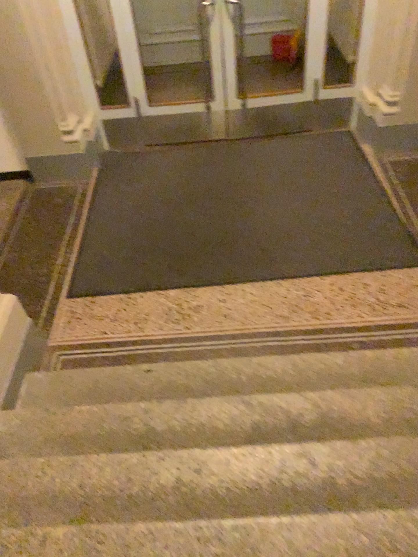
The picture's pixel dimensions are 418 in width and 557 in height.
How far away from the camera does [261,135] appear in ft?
15.2

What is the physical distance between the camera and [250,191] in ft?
13.1

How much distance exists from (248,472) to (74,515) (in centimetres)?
67

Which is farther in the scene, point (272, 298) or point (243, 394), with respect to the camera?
point (272, 298)

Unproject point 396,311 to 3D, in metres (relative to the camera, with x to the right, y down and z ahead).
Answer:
(1.18, 0.24, 2.90)

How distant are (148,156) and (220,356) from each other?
2587mm

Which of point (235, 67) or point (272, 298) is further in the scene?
point (235, 67)

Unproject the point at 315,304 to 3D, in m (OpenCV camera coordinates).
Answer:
(0.70, 0.21, 3.01)

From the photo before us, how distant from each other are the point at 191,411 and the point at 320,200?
2.25 metres

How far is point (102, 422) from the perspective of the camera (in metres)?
2.23

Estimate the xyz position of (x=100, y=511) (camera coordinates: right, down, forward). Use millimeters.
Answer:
(-406, 900, 1743)

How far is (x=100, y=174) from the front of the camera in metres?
4.48

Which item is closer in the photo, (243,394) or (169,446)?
(169,446)

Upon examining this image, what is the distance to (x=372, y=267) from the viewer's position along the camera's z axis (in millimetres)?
3178

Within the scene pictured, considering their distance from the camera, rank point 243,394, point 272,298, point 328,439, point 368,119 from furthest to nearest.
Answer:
point 368,119
point 272,298
point 243,394
point 328,439

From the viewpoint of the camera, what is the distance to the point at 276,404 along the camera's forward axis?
2.22m

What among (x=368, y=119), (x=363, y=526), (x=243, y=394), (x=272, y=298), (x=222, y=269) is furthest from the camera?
(x=368, y=119)

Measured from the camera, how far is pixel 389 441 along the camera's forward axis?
1.93 meters

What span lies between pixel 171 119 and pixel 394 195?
7.33 feet

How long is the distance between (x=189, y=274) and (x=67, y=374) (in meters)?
1.10

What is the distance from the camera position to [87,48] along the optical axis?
402 cm

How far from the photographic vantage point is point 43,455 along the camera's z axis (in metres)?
2.04

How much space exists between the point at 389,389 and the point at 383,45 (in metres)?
3.08
